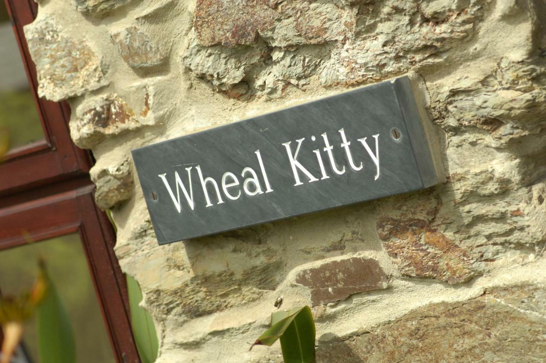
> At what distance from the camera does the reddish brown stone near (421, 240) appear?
32 inches
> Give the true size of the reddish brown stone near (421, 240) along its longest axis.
4 inches
